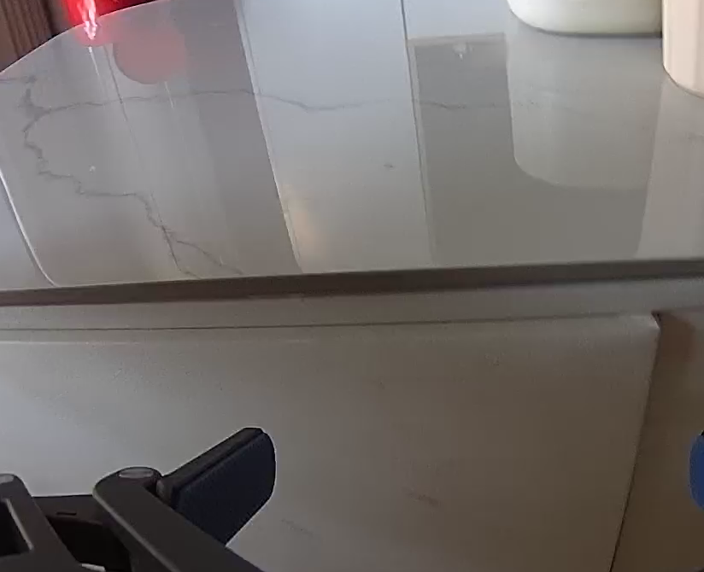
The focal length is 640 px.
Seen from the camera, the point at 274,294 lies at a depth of 21.8 cm.
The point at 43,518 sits 7.7 cm from the camera.
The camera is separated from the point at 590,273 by 19.0 cm.
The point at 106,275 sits 23.5 cm from the camera.
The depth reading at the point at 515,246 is 20.0 cm.
